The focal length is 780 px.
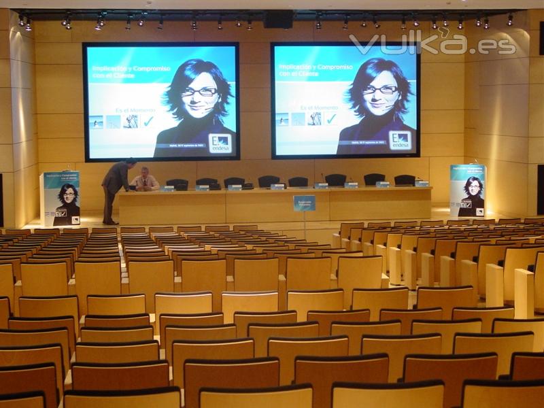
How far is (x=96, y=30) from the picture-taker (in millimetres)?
18422

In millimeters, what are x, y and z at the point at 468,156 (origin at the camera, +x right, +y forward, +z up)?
(5026, 19875, 1228)

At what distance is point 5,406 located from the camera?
3.08 m

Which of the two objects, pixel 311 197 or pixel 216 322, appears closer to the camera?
pixel 216 322

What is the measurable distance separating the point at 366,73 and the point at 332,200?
144 inches

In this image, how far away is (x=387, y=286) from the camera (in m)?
8.08

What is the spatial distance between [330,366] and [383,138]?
15.3 m

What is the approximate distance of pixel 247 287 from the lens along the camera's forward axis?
773 centimetres

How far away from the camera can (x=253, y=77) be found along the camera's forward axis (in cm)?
1919

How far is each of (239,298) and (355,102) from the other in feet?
43.0

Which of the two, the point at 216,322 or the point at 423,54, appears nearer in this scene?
the point at 216,322

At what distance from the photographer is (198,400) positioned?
3.19m

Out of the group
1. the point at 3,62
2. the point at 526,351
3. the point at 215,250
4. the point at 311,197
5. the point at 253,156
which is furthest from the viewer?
the point at 253,156

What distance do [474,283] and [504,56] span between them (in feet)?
34.4

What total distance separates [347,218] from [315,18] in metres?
5.12

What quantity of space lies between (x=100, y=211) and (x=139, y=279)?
463 inches

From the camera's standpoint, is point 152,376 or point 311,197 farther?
point 311,197

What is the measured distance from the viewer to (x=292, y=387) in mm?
3139

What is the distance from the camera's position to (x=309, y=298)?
6.33 metres

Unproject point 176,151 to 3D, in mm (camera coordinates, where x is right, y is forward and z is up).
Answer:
(-2267, 18406, 1234)

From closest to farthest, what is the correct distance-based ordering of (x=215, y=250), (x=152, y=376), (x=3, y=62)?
(x=152, y=376) < (x=215, y=250) < (x=3, y=62)

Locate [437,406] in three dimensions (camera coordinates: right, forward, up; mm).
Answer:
(690, 3232, -846)

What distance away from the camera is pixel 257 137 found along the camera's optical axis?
19312 mm
